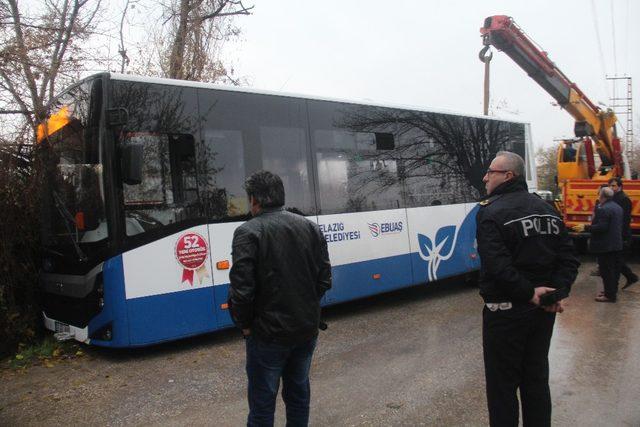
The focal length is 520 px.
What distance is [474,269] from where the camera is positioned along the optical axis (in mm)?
9852

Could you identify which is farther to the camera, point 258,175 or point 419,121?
point 419,121

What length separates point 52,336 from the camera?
21.7ft

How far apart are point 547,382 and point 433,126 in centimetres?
642

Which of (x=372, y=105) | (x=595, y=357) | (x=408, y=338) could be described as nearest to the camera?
(x=595, y=357)

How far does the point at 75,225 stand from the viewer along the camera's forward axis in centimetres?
584

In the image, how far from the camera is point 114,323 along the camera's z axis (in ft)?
18.1

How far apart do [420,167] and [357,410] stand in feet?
17.0

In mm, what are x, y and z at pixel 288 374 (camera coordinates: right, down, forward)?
(-196, 1000, 3221)

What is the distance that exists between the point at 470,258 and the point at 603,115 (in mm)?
7946

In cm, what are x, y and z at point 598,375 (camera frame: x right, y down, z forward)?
(265, 154, 493)

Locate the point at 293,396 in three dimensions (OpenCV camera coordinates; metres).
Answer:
(-0.16, 1.14, 3.22)

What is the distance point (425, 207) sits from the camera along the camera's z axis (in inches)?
344

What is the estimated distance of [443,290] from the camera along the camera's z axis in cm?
1002

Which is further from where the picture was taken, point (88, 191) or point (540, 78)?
point (540, 78)

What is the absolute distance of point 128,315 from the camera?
5531 mm

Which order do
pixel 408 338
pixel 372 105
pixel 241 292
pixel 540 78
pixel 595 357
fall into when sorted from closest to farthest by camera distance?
pixel 241 292, pixel 595 357, pixel 408 338, pixel 372 105, pixel 540 78

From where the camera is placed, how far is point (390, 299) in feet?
30.1

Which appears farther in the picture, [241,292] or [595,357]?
[595,357]

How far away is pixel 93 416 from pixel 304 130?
14.2ft

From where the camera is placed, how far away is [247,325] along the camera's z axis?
303cm

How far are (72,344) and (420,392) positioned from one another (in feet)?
14.4

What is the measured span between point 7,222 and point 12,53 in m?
2.28
